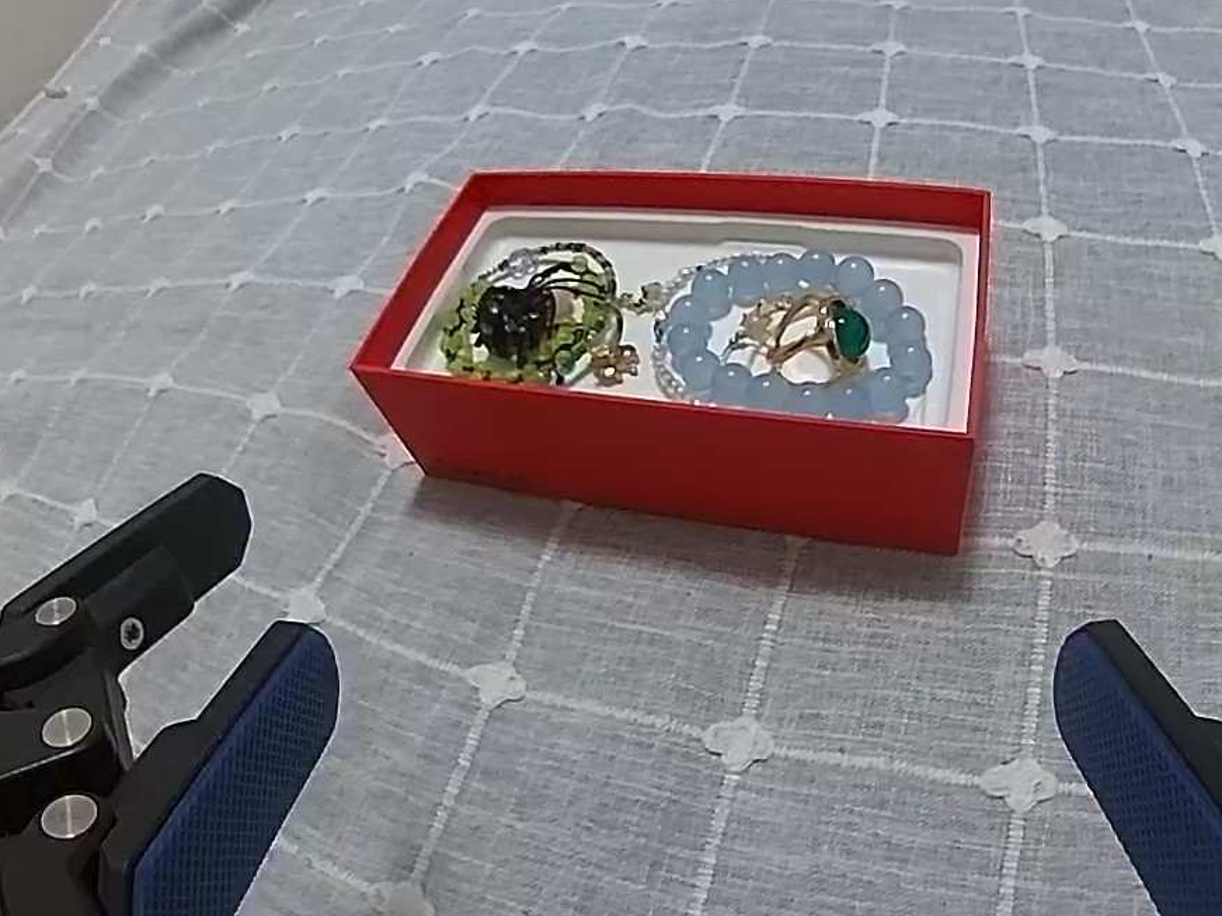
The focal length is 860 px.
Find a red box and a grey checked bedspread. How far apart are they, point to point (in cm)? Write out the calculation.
Red box: pixel (801, 476), depth: about 22.3 cm
Grey checked bedspread: pixel (693, 881), depth: about 18.3 cm
Gap across the image: about 10.0 cm
Depth gap = 22.3 - 18.3 = 4.0 cm
Total distance = sqrt(gap across the image^2 + depth gap^2) = sqrt(10.0^2 + 4.0^2) = 10.8 cm
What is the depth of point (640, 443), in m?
0.231
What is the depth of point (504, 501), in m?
0.273
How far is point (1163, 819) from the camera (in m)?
0.074
